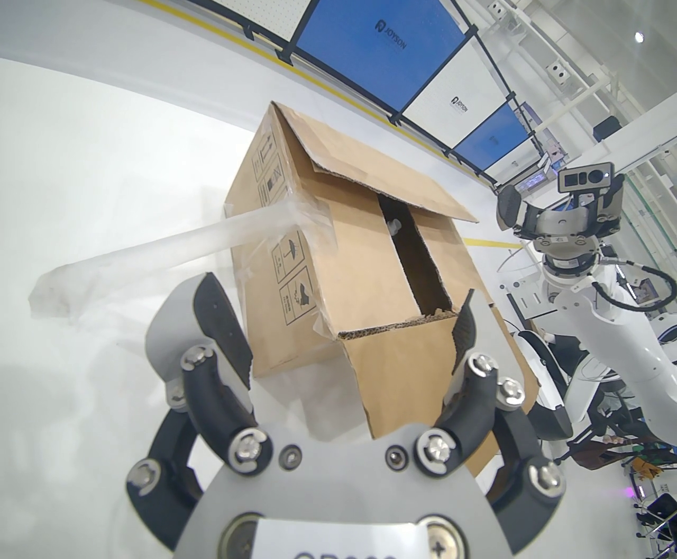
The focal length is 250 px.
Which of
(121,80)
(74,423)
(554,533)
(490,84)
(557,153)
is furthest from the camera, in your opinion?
(557,153)

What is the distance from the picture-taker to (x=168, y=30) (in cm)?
128.3

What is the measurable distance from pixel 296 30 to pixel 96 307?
252.3 cm

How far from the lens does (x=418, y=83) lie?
2.57 metres

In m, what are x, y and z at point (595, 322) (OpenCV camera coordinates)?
(0.394, 0.068, 0.374)

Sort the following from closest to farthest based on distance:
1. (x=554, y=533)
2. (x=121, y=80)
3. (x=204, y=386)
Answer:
(x=204, y=386) < (x=121, y=80) < (x=554, y=533)

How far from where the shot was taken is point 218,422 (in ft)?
0.23

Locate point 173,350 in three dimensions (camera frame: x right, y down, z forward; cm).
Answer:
(-5.7, 2.3, 8.1)

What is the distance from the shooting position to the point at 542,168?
5.07 metres

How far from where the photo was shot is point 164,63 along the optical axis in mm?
1176

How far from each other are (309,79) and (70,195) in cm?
246.7

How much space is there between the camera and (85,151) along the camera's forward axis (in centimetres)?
26.3

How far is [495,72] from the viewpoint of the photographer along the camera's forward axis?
265.3 cm

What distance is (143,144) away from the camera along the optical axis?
310 millimetres

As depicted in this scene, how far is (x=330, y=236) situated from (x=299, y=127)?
10.8 cm

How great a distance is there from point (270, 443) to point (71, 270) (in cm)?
24.4

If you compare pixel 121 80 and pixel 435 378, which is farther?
pixel 121 80

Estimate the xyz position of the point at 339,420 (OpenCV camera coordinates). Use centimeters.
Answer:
(-0.7, 17.6, 31.2)

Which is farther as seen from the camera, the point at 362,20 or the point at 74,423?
the point at 362,20

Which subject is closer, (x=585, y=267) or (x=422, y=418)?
(x=422, y=418)

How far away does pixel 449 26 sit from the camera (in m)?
2.09

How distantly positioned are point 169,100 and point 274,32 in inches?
49.93

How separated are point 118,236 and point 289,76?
88.79 inches
